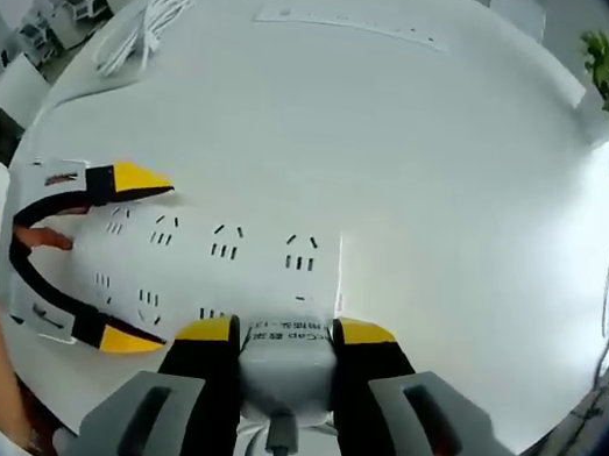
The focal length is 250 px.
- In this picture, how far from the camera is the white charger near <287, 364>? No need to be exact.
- 7 cm
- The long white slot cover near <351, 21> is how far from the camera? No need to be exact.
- 26 cm
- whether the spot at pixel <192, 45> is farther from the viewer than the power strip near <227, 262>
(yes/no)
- yes
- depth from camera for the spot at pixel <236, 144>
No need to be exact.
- 19 cm
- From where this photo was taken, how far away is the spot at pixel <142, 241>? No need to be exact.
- 14 cm
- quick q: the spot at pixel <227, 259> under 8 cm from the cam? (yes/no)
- no
